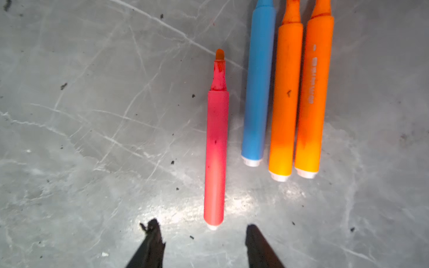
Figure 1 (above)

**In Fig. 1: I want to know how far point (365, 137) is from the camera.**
~14.8 cm

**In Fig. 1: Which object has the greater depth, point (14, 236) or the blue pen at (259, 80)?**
Point (14, 236)

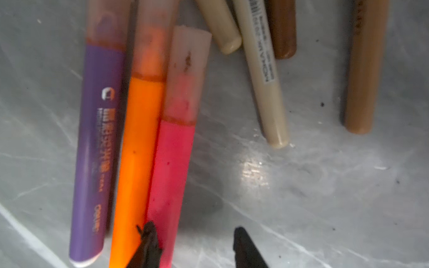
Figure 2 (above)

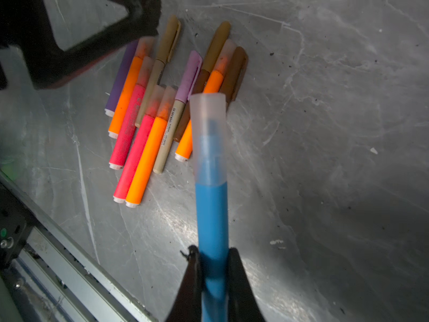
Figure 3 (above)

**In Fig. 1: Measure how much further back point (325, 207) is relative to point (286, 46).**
~3.5 cm

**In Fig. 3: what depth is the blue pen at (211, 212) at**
~8.0 cm

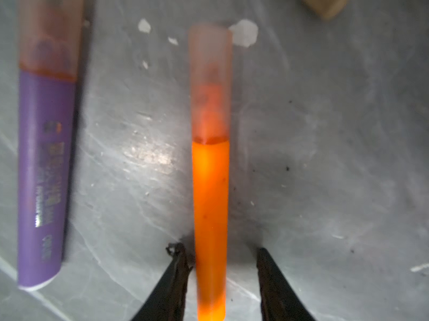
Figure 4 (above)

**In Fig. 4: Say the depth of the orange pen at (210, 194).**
~7.5 cm

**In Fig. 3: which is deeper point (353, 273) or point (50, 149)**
Point (50, 149)

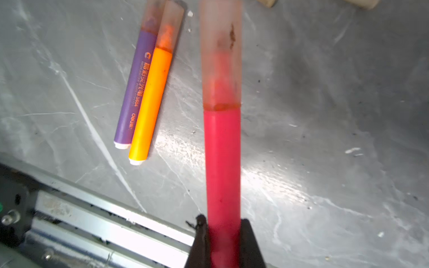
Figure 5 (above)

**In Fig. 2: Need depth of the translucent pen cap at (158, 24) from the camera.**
~7.8 cm

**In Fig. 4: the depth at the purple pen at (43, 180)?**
~7.5 cm

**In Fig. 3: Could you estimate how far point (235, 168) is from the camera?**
~18.6 cm

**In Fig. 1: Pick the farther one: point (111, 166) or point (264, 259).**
Point (111, 166)

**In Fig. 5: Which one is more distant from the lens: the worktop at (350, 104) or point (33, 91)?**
Point (33, 91)

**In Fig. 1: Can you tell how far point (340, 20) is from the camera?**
~13.3 cm

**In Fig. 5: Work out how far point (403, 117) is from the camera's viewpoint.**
~14.8 cm

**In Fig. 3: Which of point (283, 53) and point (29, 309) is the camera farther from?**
Point (29, 309)

